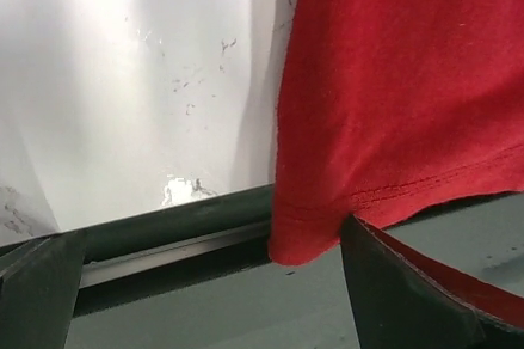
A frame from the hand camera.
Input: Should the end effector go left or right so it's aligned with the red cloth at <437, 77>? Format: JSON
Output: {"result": "right"}
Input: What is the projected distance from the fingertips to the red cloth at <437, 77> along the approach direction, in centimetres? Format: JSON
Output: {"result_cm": 2.6}
